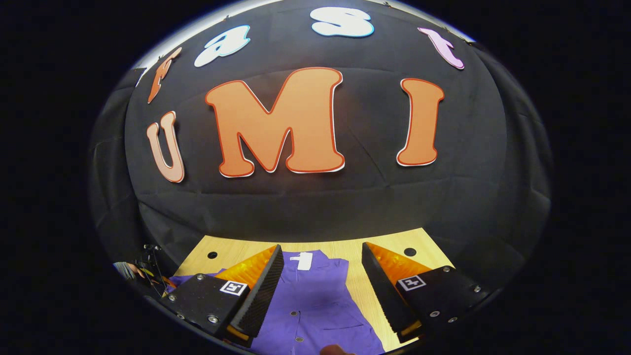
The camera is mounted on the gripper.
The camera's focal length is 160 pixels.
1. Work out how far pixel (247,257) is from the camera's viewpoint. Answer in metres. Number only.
0.54
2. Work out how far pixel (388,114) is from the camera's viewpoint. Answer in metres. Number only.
0.33
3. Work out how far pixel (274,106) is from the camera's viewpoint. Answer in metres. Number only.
0.32
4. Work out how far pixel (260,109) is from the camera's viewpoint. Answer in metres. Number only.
0.32
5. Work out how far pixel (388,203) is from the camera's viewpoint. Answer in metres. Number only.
0.50
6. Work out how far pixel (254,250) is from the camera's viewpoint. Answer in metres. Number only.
0.59
